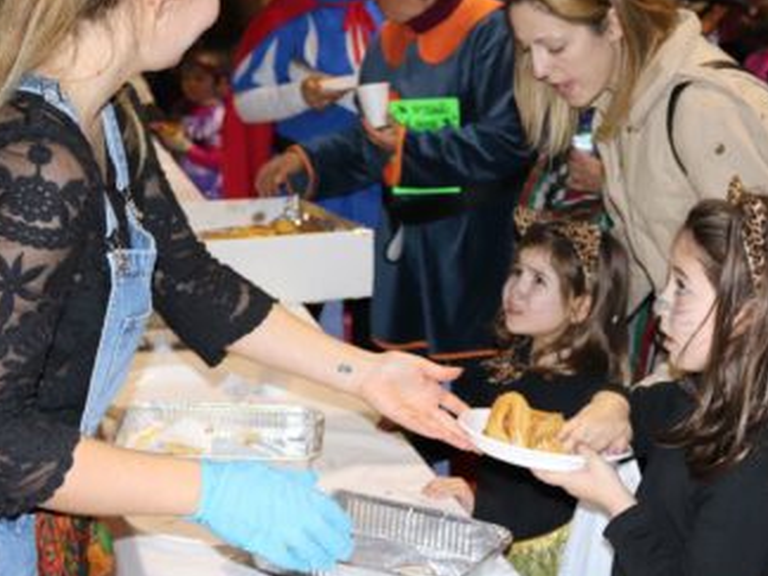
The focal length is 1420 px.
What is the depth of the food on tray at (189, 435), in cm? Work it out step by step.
Opposite edges: (118, 443), (259, 443)
Actual span ≈ 21.6 cm
Span in pixels = 259 − 118 = 141 px
Distance from the camera = focal length × actual span ÷ span in pixels = 1420 × 21.6 ÷ 141 = 217.5 cm
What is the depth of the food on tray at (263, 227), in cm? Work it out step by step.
Opposite edges: (199, 235), (343, 224)
Actual span ≈ 35.2 cm
Span in pixels = √((343 − 199)² + (235 − 224)²) = 144 px
Distance from the camera = focal length × actual span ÷ span in pixels = 1420 × 35.2 ÷ 144 = 347.1 cm
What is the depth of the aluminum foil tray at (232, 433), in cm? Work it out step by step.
Opposite edges: (118, 424), (323, 437)
Actual span ≈ 31.4 cm
Span in pixels = √((323 − 118)² + (437 − 424)²) = 205 px
Distance from the camera = focal length × actual span ÷ span in pixels = 1420 × 31.4 ÷ 205 = 217.5 cm
